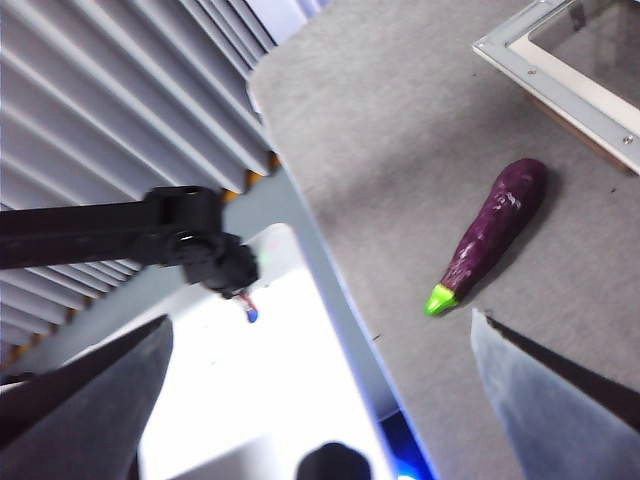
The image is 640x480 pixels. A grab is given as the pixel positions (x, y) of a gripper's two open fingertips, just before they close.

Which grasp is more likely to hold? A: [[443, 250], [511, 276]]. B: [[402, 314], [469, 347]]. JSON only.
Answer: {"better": "A", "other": "misses"}

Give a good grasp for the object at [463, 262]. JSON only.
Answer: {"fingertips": [[462, 232], [517, 255]]}

